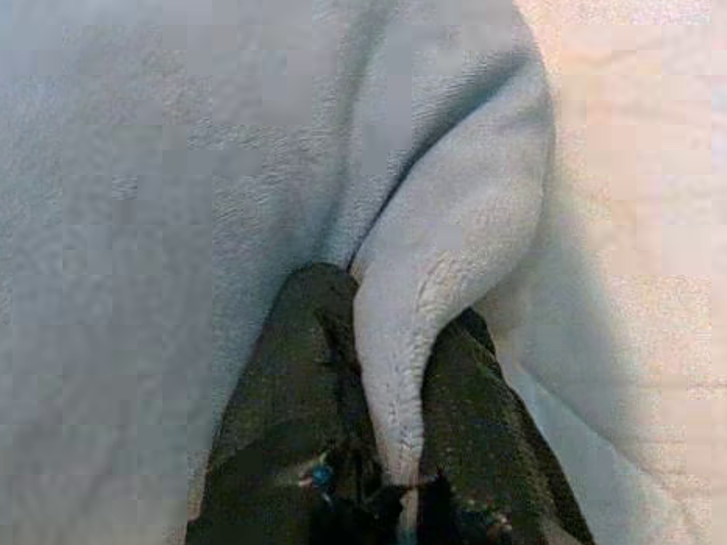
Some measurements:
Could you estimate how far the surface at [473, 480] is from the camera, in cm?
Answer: 6.2
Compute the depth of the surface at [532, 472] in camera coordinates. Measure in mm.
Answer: 64
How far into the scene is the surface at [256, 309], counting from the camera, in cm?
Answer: 8.5
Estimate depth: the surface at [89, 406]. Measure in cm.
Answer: 7.2
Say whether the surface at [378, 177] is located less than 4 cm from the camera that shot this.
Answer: Nope
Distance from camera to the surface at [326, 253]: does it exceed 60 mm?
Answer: Yep
